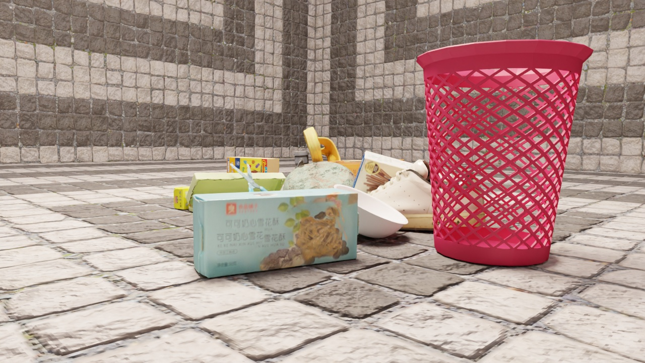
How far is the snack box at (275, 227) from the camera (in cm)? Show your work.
Edges: (193, 236), (358, 228)
Actual size ≈ 17.3 cm
Apparent size = sqrt((358 - 193)^2 + (236 - 228)^2) = 165 px
Focal length ≈ 460 px
Distance from the camera = focal length * actual size / apparent size = 460 * 17.3 / 165 = 48.2 cm
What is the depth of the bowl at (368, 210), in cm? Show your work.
Edges: (333, 186), (408, 223)
Actual size ≈ 11.2 cm
Apparent size = sqrt((408 - 333)^2 + (223 - 186)^2) = 84 px
Distance from the camera = focal length * actual size / apparent size = 460 * 11.2 / 84 = 61.3 cm
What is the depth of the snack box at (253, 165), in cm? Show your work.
Edges: (227, 164), (279, 164)
Actual size ≈ 11.9 cm
Apparent size = 279 - 227 = 52 px
Distance from the camera = focal length * actual size / apparent size = 460 * 11.9 / 52 = 105.3 cm
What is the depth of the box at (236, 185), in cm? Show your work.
Edges: (186, 196), (283, 174)
Actual size ≈ 18.7 cm
Apparent size = sqrt((283 - 186)^2 + (196 - 174)^2) = 99 px
Distance from the camera = focal length * actual size / apparent size = 460 * 18.7 / 99 = 86.9 cm
